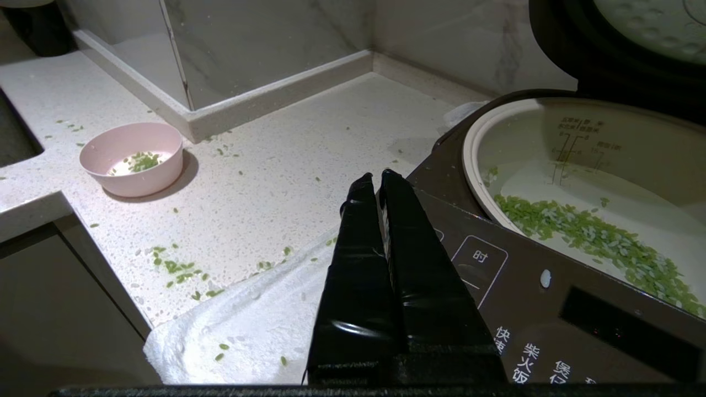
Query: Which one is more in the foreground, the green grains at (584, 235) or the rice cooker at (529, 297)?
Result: the rice cooker
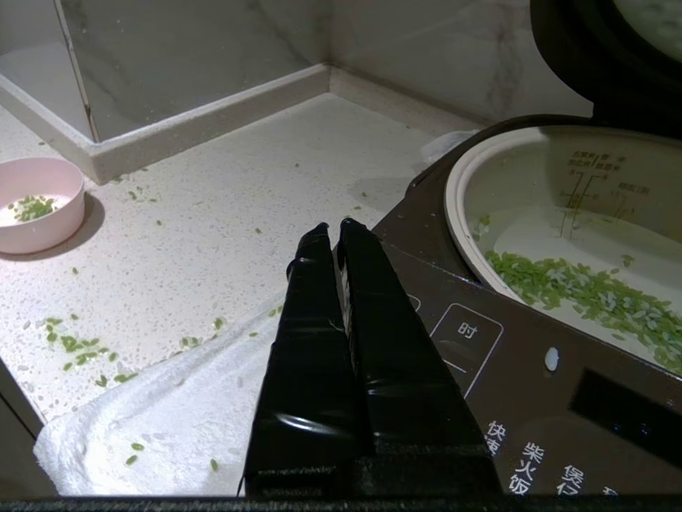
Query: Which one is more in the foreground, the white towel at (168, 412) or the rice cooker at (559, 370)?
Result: the rice cooker
